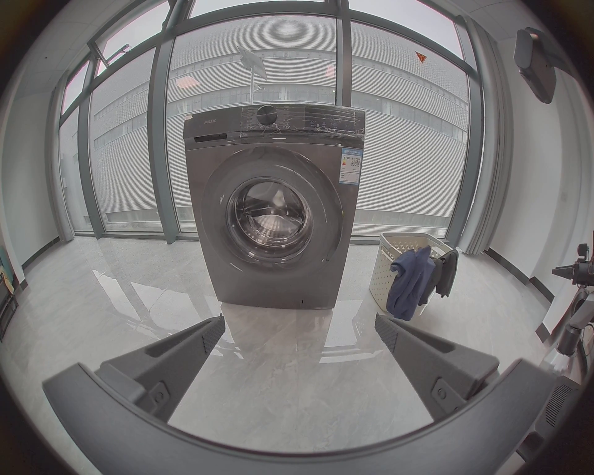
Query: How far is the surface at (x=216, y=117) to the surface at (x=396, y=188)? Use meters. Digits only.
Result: 1.415
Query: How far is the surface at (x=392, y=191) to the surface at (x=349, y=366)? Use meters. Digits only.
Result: 1.339
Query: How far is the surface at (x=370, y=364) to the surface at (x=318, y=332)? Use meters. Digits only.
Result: 0.256
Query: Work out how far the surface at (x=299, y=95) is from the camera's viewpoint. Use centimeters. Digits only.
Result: 91.9
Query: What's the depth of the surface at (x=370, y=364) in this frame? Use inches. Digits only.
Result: 19.3
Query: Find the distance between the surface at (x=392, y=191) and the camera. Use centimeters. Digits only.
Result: 126.2
